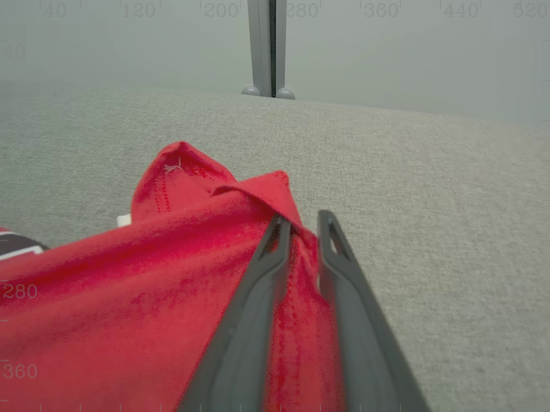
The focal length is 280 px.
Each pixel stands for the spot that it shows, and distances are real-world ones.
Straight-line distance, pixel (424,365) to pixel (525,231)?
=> 119 mm
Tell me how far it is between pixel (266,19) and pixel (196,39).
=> 137 mm
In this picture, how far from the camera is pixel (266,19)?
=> 492 mm
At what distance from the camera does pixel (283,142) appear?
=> 226 mm
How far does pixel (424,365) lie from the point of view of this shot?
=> 110 mm
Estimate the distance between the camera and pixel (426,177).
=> 194 mm
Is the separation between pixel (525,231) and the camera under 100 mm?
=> nope
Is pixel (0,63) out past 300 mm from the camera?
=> yep
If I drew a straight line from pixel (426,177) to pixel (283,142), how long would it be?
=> 112 mm
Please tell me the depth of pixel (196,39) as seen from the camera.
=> 533 mm
